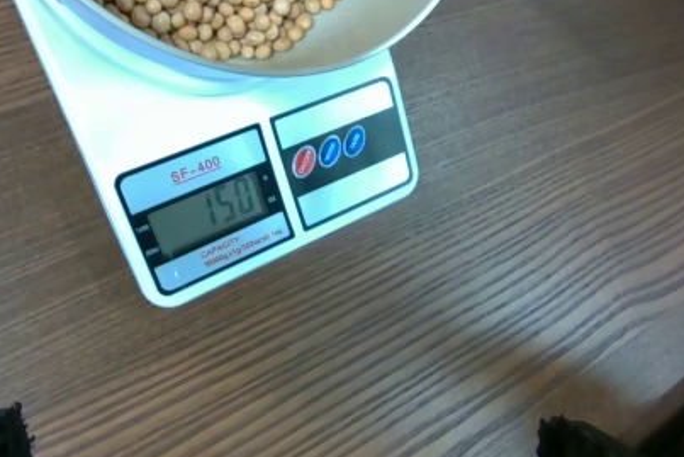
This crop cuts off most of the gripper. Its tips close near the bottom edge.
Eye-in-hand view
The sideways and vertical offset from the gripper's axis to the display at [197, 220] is 4.3 centimeters left and 2.2 centimeters down.
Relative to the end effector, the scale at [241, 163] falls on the left.
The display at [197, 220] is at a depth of 23.9 centimeters.
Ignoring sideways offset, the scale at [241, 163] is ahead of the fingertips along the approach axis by 16.4 centimeters.
